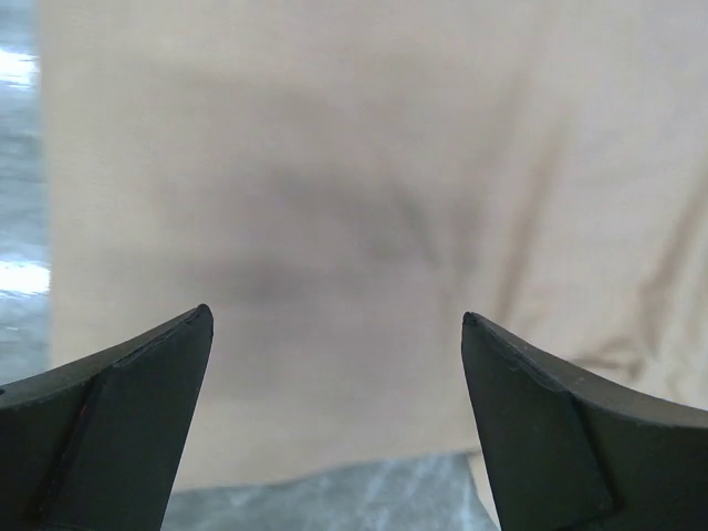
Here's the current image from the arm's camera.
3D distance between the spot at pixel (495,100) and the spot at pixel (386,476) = 9.9in
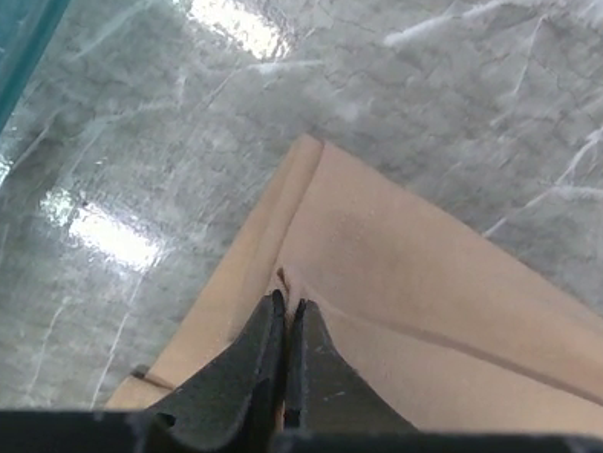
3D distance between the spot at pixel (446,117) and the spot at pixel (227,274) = 3.8in
